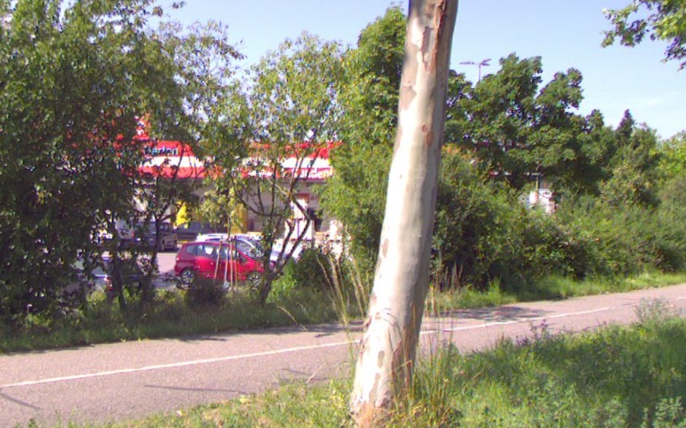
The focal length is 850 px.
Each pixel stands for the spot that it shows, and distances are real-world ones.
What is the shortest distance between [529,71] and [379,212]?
19.2m

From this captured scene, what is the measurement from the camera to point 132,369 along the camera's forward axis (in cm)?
841

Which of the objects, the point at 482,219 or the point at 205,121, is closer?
the point at 205,121

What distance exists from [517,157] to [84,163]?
2537 cm

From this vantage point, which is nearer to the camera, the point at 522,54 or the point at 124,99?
the point at 124,99

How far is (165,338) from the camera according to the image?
1105 centimetres

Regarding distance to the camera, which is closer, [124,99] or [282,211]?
[124,99]

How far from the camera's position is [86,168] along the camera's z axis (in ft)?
38.5

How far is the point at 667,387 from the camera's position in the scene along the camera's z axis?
7.85 metres

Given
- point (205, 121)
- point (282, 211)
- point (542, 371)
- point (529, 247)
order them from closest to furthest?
1. point (542, 371)
2. point (205, 121)
3. point (282, 211)
4. point (529, 247)

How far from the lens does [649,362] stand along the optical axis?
9325 mm

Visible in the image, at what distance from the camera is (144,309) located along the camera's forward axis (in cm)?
1344

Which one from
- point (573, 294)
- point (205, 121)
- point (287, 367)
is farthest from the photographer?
point (573, 294)

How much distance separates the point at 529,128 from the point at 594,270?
11240 millimetres

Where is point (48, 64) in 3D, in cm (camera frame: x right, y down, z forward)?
(-381, -188, 1059)

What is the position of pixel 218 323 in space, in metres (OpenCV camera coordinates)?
(-1.85, 1.58, 12.55)

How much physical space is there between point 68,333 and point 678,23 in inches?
521

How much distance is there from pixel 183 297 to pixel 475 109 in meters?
25.2

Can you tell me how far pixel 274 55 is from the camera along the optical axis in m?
16.4

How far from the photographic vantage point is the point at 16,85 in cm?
1124

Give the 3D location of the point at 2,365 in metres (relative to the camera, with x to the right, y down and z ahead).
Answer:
(-3.47, 1.50, 8.23)

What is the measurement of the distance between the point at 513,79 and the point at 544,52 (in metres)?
2.41

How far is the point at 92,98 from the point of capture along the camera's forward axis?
12029 mm
